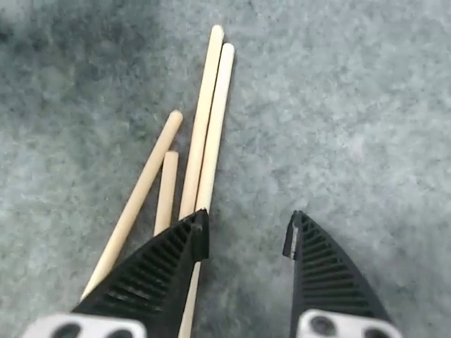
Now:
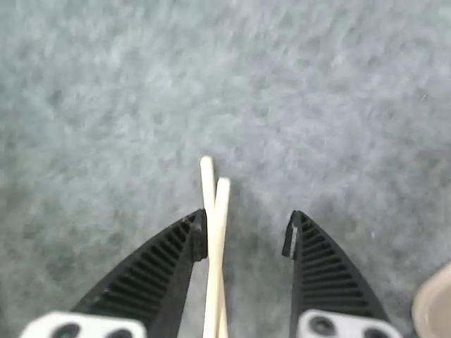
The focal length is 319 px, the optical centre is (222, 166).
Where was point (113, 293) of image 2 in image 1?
on the gripper
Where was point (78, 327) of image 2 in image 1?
on the gripper
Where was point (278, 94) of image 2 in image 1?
out of view
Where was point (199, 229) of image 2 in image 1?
on the gripper
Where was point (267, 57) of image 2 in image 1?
out of view
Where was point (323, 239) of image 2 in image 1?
on the gripper
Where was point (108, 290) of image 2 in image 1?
on the gripper
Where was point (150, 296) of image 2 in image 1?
on the gripper
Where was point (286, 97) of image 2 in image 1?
out of view
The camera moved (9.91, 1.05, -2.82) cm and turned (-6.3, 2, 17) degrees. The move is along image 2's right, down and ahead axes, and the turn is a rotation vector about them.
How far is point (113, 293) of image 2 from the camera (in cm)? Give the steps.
Match in image 1: it moves with the camera, so can't triangulate
Depth ≈ 8.5 cm
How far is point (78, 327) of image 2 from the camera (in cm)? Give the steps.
Match in image 1: it moves with the camera, so can't triangulate
Depth ≈ 7.1 cm
